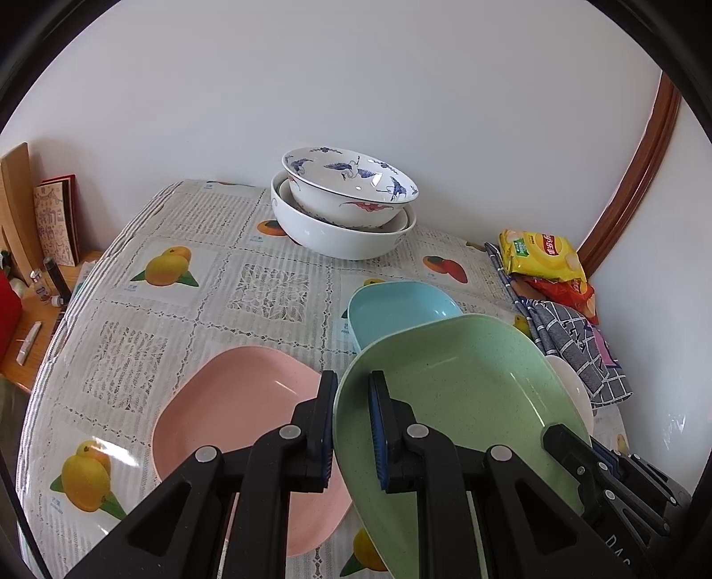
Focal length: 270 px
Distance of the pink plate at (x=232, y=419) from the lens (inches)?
Roughly 7.1 in.
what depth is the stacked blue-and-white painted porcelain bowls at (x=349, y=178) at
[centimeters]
About 39.5 cm from the camera.
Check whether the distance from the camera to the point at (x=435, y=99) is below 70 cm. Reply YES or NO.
YES
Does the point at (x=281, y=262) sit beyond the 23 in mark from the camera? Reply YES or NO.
NO
